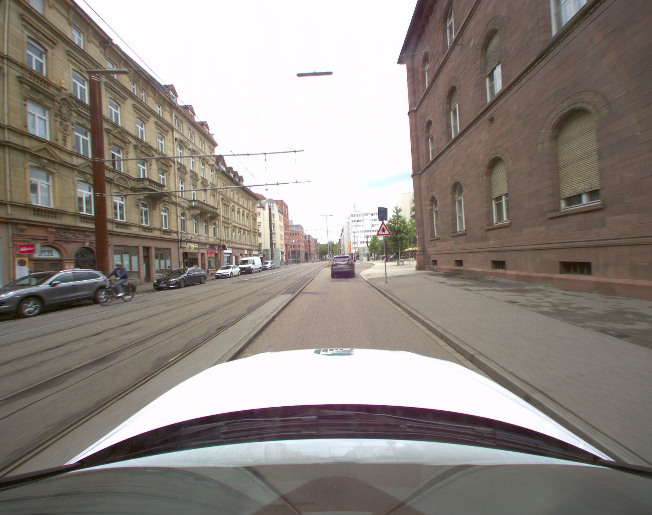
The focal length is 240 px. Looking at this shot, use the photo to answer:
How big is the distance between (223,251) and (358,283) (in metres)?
28.5

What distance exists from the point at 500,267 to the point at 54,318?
16876 mm

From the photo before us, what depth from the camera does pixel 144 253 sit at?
2215 centimetres

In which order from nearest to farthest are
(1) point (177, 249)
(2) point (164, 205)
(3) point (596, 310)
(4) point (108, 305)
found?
(3) point (596, 310), (4) point (108, 305), (2) point (164, 205), (1) point (177, 249)

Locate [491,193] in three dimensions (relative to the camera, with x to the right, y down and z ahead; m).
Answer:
(7.10, -2.74, 10.79)

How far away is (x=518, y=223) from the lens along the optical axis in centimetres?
896

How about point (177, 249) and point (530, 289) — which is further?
point (177, 249)

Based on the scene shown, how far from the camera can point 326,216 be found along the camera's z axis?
41.5 metres

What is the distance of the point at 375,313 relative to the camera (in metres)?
6.54

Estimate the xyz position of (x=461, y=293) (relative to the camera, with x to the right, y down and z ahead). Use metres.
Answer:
(4.01, 1.13, 7.46)

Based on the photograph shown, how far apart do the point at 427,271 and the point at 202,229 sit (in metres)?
27.6

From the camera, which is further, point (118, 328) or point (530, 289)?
point (530, 289)

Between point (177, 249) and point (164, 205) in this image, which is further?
point (177, 249)

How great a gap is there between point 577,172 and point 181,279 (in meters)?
21.6

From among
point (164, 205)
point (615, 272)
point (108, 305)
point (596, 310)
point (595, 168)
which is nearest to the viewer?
point (596, 310)

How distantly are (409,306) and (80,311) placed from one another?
12.5m

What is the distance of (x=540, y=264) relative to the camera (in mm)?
7935

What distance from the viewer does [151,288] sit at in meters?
18.8

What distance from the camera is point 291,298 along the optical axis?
356 inches

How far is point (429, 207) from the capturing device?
17.0 metres

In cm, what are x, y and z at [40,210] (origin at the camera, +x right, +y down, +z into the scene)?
(-1636, -252, 1378)

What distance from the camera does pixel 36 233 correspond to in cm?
1351

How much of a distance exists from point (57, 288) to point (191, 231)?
780 inches
